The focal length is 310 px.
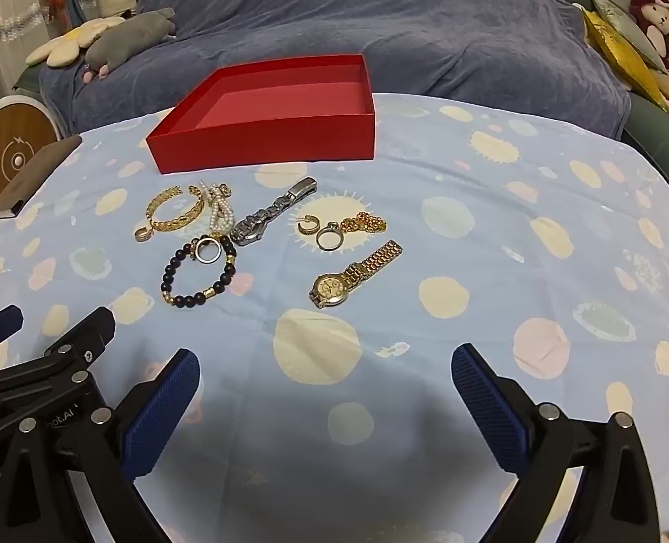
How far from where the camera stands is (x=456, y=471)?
0.130 m

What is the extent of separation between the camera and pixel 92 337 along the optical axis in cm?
11.1

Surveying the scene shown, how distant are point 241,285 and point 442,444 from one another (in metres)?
0.163

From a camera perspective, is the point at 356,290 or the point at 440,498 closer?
the point at 440,498

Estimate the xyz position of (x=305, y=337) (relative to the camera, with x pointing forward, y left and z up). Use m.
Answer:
(0.183, 0.018, -0.040)

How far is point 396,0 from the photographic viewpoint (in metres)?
0.801

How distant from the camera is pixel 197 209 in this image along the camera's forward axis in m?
0.253

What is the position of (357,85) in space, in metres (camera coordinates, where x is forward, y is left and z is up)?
(0.416, -0.038, 0.285)

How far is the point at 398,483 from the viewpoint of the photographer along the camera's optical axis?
0.130 metres

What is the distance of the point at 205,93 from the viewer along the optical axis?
1.246 feet

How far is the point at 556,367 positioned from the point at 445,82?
2.658 ft

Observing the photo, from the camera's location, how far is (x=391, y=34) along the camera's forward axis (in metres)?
0.680

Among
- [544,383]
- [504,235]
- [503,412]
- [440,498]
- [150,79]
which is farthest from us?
[150,79]

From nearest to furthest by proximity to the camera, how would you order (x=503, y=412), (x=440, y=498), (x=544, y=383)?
(x=503, y=412) → (x=440, y=498) → (x=544, y=383)

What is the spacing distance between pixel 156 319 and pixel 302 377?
4.43 inches

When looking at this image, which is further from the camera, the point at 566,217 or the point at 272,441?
the point at 566,217

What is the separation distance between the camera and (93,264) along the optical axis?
0.736 feet

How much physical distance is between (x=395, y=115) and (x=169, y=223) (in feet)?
0.952

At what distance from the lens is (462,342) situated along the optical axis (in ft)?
0.581

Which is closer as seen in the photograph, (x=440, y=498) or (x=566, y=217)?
(x=440, y=498)

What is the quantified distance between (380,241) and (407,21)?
3.290 feet

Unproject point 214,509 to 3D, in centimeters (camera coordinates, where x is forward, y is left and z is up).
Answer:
(12.0, 6.2, -12.8)

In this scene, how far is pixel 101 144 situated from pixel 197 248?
38.0cm
